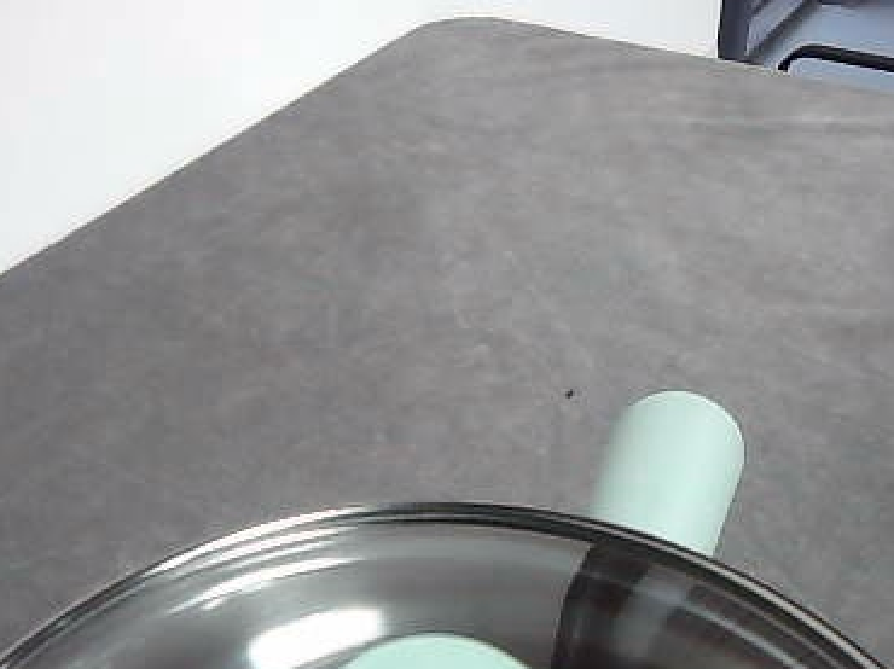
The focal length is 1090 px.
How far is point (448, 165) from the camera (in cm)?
62.8
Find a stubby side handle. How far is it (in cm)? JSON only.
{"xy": [670, 467], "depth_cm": 24.8}
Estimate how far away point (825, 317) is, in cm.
50.3
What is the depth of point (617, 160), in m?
0.63
